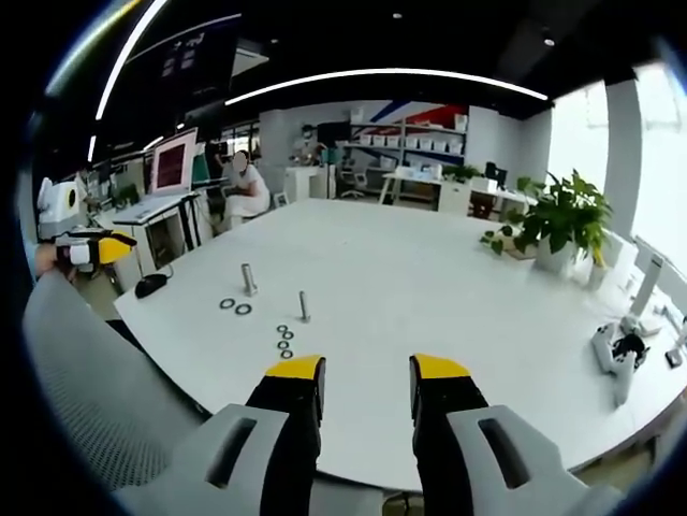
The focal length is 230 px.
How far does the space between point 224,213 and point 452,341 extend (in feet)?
8.30

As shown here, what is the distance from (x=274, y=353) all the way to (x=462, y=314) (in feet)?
1.14

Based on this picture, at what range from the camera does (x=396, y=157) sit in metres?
5.16

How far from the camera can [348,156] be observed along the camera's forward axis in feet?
18.10

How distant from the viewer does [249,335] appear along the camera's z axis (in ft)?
1.09

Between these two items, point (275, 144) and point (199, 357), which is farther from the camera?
point (275, 144)

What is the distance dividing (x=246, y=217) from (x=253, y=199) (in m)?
0.22

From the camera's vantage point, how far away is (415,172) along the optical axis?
3.20 m

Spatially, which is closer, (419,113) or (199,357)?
(199,357)

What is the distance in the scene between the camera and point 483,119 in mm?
4101

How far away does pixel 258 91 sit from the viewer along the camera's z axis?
4.02m

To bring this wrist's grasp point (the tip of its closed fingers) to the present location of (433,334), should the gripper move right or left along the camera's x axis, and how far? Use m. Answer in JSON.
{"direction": "right", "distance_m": 0.114}

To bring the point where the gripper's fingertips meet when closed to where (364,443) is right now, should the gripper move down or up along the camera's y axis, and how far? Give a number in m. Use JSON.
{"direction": "down", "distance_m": 0.156}

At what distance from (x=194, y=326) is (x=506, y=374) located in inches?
21.49

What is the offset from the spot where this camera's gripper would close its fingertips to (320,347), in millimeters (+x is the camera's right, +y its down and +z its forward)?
(-72, 88, 200)

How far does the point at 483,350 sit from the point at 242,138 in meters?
7.27

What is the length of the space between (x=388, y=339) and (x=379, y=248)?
36.6 centimetres

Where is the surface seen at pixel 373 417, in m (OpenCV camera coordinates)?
(0.016, 0.196, 0.223)

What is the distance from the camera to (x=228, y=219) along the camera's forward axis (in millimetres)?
2126

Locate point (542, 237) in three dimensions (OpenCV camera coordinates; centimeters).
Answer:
(57.0, -5.8, 53.6)

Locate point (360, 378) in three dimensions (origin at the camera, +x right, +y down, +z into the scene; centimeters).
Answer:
(0.0, 16.9, 27.9)

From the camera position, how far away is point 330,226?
0.85 metres

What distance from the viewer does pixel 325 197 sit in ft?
13.73

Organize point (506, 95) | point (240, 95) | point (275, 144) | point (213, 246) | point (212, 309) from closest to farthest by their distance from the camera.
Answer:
1. point (212, 309)
2. point (213, 246)
3. point (506, 95)
4. point (240, 95)
5. point (275, 144)

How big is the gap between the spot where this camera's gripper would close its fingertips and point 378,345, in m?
0.23

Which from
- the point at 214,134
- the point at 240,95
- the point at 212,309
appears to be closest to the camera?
the point at 212,309

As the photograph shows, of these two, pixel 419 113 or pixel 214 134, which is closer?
pixel 214 134
